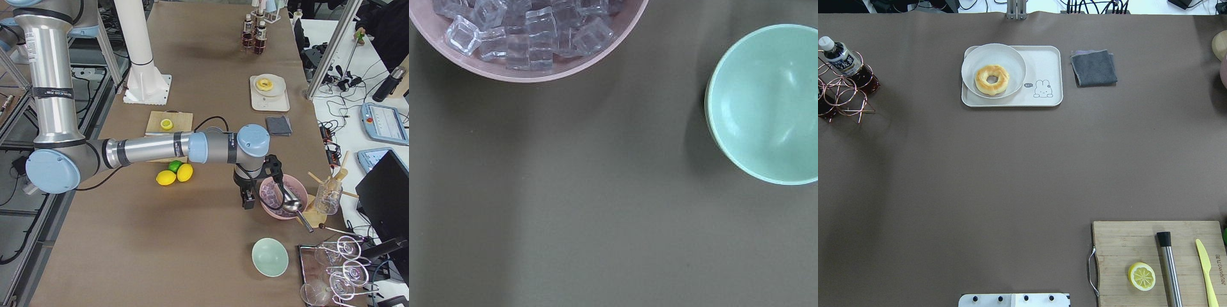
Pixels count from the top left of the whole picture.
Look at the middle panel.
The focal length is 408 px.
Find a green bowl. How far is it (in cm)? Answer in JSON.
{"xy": [777, 104], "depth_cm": 38.7}
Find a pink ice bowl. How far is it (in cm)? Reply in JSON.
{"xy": [416, 3], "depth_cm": 31.8}
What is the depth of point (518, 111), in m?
0.395
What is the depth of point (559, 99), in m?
0.396
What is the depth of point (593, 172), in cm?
39.3
